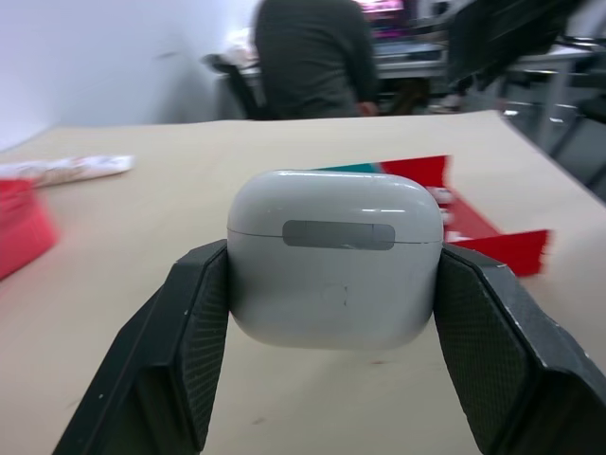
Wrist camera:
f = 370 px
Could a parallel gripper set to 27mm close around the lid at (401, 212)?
Yes.
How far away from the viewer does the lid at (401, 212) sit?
About 83mm.
